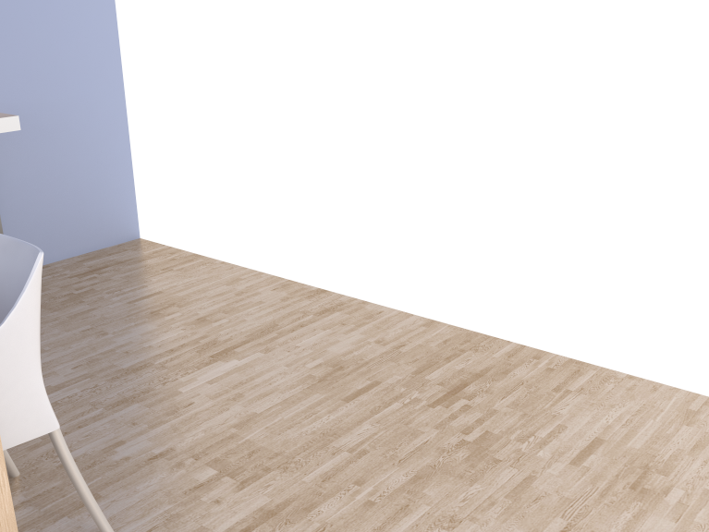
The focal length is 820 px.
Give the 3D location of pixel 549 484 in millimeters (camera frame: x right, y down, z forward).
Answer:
(553, 621, 2318)

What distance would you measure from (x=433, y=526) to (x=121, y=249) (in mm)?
2888

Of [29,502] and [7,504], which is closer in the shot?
[7,504]

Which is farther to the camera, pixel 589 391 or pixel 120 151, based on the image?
pixel 120 151

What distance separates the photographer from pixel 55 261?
429 cm

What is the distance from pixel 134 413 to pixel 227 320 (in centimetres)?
85

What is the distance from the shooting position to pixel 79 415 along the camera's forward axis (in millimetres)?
2714

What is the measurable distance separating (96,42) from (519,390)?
2.84 meters

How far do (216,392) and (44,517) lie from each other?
0.81 m

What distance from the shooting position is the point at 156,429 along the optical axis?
262cm

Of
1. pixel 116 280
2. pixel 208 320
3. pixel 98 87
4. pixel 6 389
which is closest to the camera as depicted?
pixel 6 389

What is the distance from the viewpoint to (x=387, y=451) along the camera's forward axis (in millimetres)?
2491

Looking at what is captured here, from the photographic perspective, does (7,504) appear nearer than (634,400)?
Yes

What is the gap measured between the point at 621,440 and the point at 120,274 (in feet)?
8.44

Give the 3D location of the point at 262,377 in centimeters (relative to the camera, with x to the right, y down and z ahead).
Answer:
(-34, 41, 298)

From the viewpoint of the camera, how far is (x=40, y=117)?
4074 millimetres

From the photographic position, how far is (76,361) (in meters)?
3.11

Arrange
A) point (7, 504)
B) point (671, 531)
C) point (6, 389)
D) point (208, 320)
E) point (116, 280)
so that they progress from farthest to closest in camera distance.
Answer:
point (116, 280) > point (208, 320) > point (671, 531) > point (6, 389) > point (7, 504)

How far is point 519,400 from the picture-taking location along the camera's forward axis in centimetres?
280

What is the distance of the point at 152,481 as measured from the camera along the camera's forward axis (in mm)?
2336

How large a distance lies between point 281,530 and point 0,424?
0.76m

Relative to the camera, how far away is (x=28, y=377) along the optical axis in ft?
5.99

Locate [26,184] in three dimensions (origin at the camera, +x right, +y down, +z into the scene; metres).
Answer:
(-1.64, -0.41, 4.08)
